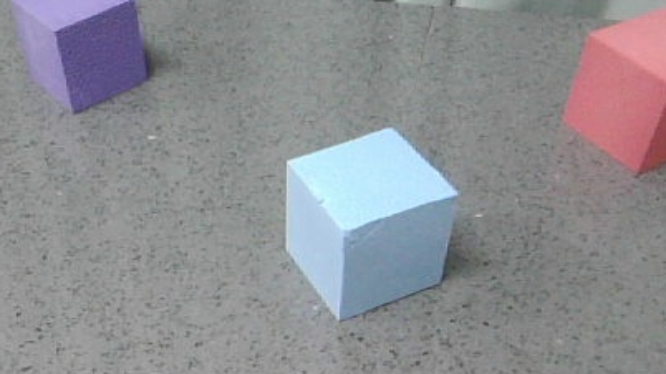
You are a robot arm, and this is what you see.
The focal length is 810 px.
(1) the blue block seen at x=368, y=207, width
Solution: 9.3 centimetres
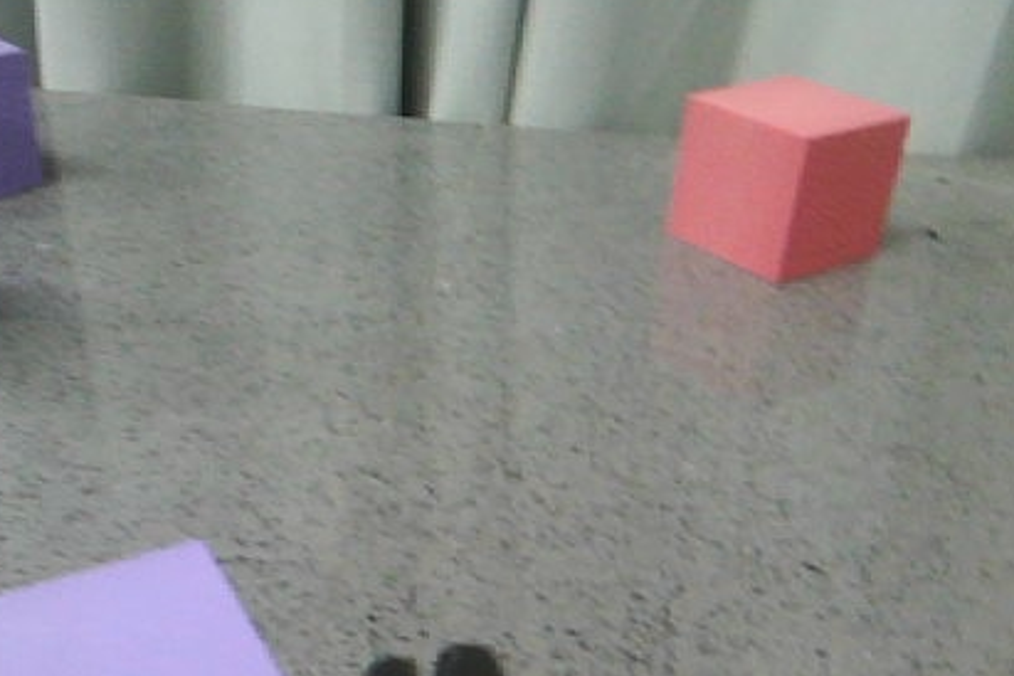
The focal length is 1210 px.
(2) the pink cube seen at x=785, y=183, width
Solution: 8.4 centimetres
